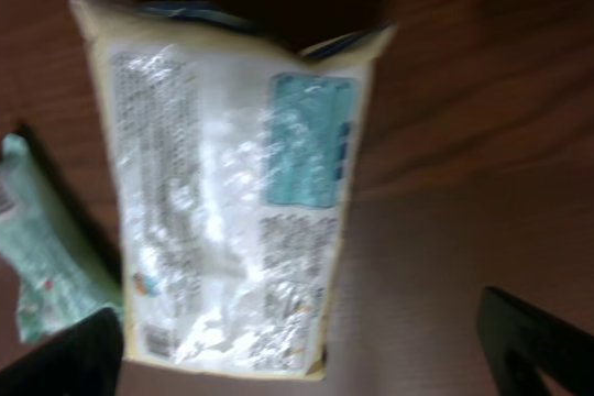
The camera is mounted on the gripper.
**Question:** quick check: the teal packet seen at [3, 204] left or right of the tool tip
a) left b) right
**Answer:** a

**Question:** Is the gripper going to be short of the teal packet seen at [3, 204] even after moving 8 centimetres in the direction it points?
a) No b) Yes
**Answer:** b

